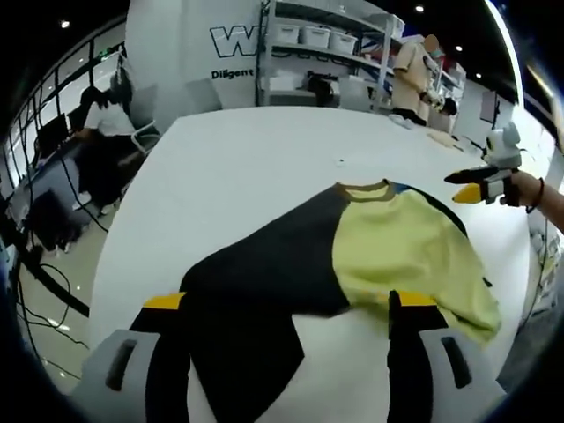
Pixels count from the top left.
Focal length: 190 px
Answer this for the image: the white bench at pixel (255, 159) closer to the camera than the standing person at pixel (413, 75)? yes
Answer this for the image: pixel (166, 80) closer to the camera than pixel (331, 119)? no
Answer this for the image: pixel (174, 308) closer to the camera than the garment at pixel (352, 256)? yes
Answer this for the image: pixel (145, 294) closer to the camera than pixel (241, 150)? yes
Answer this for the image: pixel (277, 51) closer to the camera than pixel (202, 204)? no
